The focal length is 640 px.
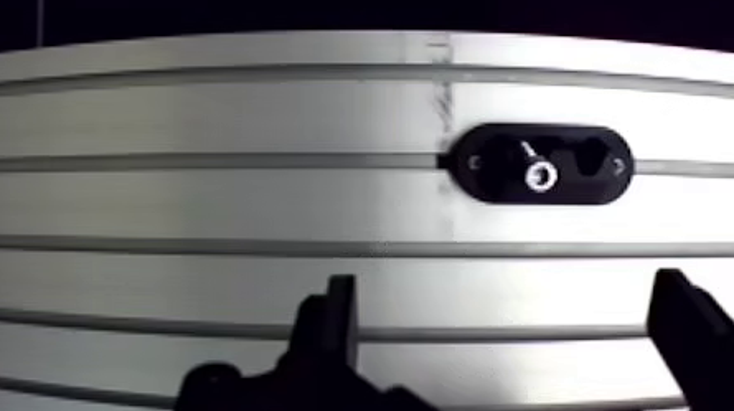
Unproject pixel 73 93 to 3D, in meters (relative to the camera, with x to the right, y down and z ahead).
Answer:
(-0.182, -0.070, 0.358)

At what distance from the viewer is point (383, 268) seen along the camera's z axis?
14.13 inches

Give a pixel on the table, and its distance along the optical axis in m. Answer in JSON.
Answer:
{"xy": [112, 274], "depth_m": 0.366}

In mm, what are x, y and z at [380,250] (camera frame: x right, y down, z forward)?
(8, 26, 364)

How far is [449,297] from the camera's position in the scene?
1.177 feet

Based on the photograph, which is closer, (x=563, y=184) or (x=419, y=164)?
(x=563, y=184)

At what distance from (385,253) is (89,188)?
7.25 inches

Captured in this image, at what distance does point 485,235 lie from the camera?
355 millimetres

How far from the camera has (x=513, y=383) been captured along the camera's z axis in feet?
1.184

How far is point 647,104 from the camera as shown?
1.131 ft

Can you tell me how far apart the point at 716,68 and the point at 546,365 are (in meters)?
0.212

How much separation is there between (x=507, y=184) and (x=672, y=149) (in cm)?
10.8

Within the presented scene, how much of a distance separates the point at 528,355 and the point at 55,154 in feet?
1.032

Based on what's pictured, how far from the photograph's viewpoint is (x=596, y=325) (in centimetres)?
36.1

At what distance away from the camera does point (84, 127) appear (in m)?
0.359

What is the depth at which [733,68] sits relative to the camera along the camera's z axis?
0.341 m

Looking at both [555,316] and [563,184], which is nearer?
[563,184]

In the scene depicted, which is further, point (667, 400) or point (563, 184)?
point (667, 400)
